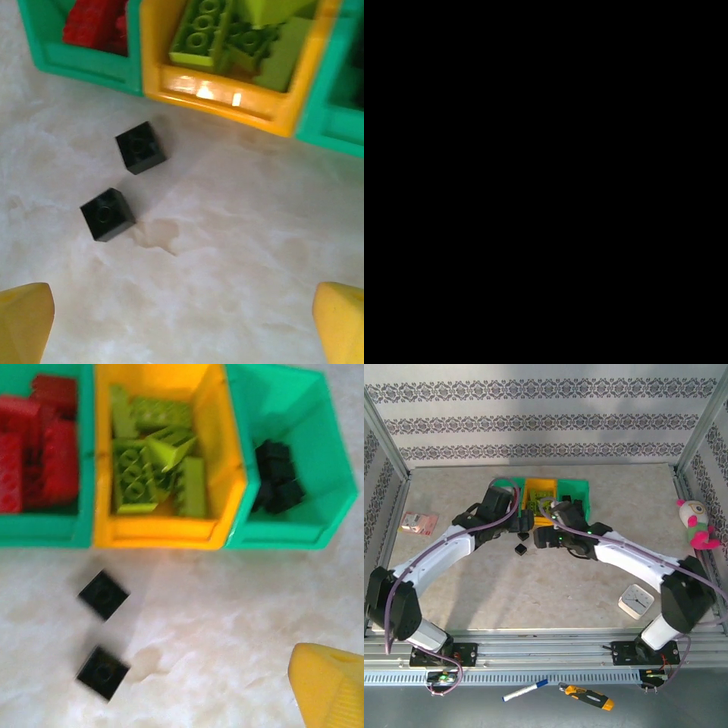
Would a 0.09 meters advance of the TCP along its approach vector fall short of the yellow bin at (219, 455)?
yes
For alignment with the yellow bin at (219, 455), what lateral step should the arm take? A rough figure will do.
Estimate: 0.07 meters to the right.
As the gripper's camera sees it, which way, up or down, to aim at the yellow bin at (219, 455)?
Camera frame says up.
